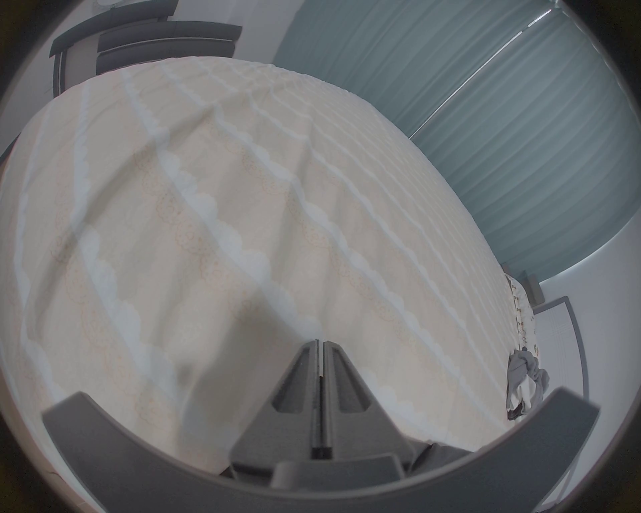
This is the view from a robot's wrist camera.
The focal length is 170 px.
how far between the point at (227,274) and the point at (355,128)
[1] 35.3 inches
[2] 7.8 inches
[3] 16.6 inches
3
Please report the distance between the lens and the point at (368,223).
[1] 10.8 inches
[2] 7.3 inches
2
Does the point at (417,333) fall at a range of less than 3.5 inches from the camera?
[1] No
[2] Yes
1
